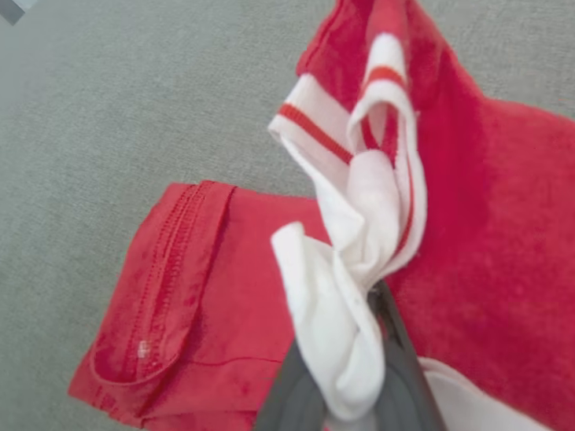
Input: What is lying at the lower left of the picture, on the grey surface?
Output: A folded red cloth item
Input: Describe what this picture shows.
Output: A dark gripper is at a bunched piece of white fabric with red stripes, attached to red cloth, beside another folded red cloth item on a grey surface.
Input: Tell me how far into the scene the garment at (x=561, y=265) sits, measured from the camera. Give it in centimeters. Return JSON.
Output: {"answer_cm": 13.1}
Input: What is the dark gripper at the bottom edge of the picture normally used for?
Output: Grasping and holding objects
